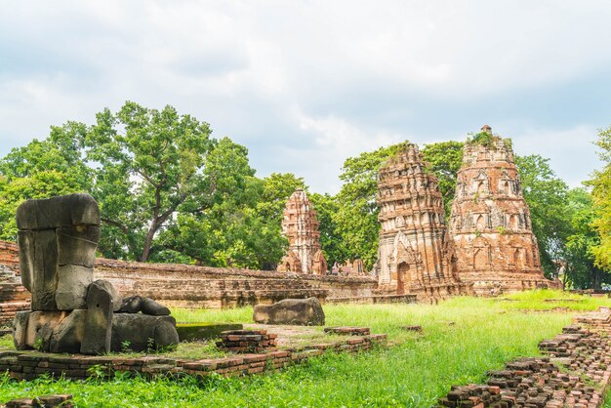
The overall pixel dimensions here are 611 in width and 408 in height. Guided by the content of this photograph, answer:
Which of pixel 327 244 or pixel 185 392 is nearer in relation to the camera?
pixel 185 392

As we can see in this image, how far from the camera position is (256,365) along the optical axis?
6.32m

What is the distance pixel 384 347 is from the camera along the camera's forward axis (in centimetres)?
887

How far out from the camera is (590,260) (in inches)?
1727

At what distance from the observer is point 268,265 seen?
39.3 m

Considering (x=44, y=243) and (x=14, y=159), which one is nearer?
(x=44, y=243)

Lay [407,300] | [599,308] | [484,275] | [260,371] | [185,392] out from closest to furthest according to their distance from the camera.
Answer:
[185,392]
[260,371]
[599,308]
[407,300]
[484,275]

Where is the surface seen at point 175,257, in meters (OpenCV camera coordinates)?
(-5.75, 2.35, 26.17)

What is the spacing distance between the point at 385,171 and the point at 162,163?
10451 mm

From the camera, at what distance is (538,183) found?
141 feet

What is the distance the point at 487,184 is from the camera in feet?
116

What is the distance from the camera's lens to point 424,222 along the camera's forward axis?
26.2m

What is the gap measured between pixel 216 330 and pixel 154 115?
17.2 meters

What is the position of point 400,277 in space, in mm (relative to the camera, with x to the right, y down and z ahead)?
(4229, 3275, 26375)

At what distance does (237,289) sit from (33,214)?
8.91 meters

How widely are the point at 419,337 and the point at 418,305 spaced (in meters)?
10.9

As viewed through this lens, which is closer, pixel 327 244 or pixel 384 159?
pixel 384 159

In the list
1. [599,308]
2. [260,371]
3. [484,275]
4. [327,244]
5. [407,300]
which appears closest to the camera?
[260,371]

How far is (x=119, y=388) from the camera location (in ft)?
17.4

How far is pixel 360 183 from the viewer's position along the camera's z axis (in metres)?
37.0

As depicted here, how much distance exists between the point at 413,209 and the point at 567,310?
838 cm

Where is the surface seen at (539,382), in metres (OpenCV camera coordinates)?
(2.78, 2.12, 7.06)

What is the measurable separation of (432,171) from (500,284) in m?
9.64
